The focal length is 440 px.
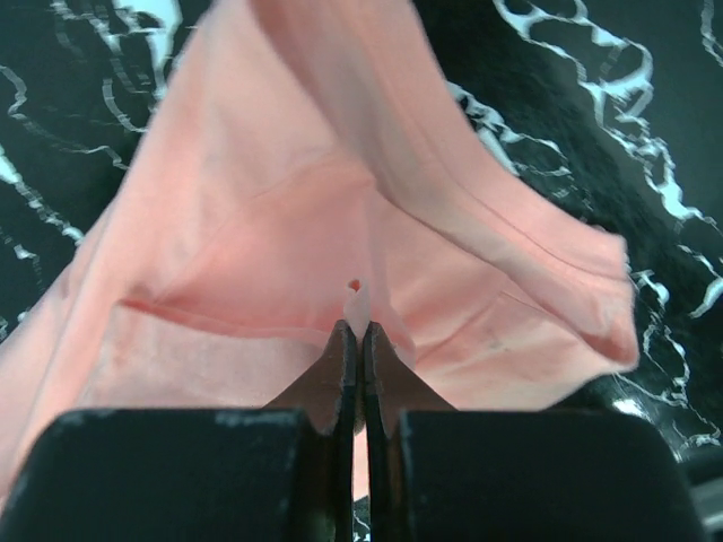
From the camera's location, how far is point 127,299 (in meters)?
0.234

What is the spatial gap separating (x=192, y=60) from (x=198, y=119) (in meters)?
0.025

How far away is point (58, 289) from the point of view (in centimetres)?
25.2

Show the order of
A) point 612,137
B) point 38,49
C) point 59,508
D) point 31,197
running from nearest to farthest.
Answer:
1. point 59,508
2. point 612,137
3. point 38,49
4. point 31,197

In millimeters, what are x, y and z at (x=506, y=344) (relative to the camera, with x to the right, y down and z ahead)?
(68, 33, 214)

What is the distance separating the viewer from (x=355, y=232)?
0.690ft

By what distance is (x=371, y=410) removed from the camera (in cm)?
8.2

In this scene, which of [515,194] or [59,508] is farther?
[515,194]

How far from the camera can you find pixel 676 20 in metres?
0.173

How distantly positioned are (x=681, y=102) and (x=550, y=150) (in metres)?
0.053

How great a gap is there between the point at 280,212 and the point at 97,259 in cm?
10.2

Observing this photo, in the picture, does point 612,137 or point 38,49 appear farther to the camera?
point 38,49

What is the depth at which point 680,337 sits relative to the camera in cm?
21.5

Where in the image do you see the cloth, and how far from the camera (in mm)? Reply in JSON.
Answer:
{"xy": [340, 226], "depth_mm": 211}

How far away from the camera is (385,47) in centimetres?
18.8

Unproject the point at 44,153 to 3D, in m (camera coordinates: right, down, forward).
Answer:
(-0.175, -0.067, 0.238)

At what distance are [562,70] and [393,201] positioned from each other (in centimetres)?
9.0

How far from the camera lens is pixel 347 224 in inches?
8.28
